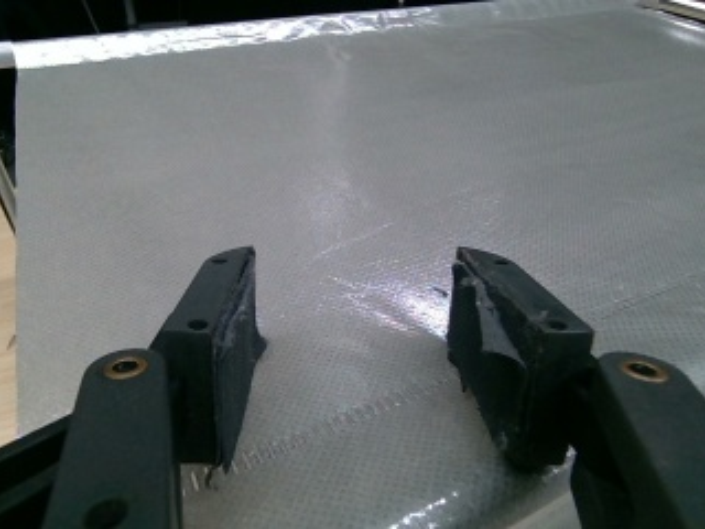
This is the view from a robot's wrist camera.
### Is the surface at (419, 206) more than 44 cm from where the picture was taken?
no

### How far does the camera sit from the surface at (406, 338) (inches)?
5.9 in

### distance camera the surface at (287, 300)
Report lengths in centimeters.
16.3 cm

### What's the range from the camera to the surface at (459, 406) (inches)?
4.6 in

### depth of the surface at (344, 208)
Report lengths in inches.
8.3 in

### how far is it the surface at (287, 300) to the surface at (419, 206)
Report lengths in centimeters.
8.4 cm

